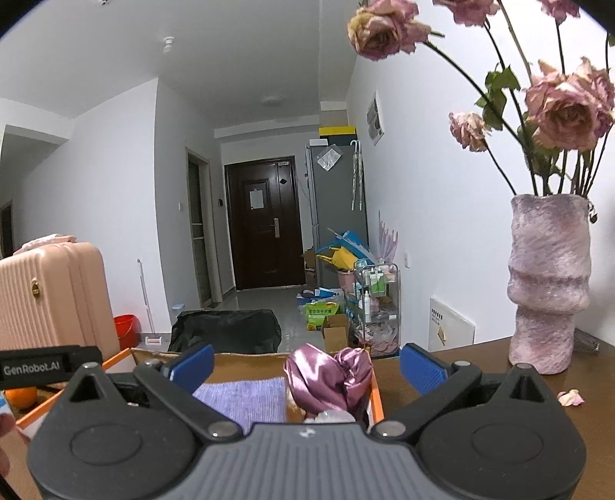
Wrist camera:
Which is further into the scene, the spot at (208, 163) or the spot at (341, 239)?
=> spot at (208, 163)
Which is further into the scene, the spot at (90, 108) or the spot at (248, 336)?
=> spot at (90, 108)
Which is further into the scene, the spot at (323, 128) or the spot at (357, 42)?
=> spot at (323, 128)
